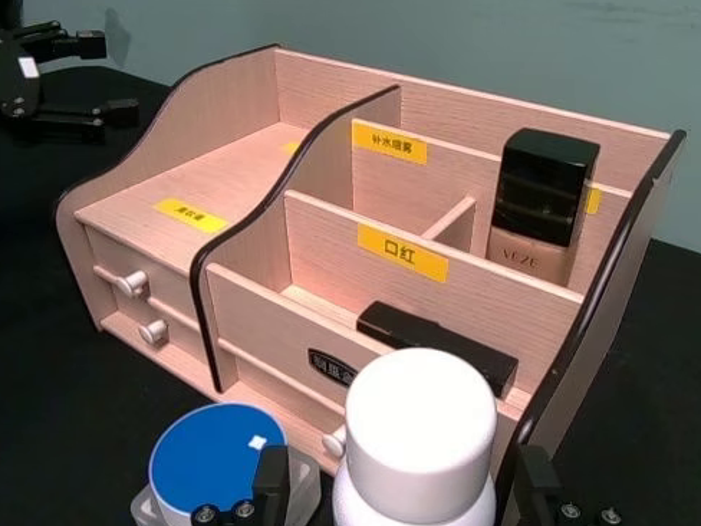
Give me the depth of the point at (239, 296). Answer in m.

0.262 m

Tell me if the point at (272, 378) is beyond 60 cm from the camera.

no

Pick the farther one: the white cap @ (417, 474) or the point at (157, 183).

the point at (157, 183)

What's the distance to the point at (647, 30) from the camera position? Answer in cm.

39.7 cm

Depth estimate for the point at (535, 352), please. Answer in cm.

24.2 cm

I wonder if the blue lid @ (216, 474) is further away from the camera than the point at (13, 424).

no

